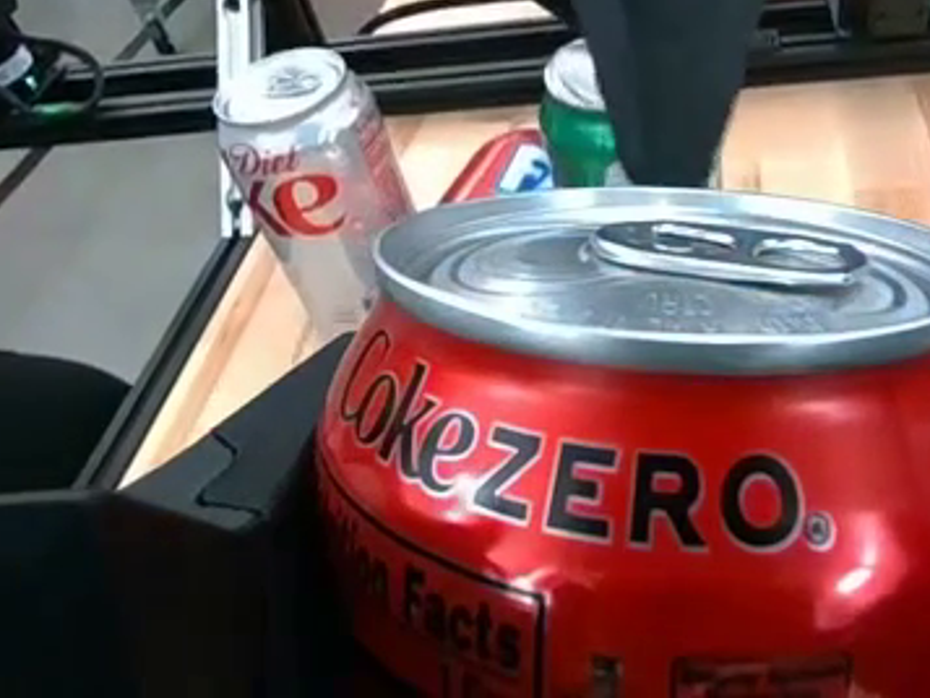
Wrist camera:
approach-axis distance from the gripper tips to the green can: 196 mm
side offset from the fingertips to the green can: Left 9 mm
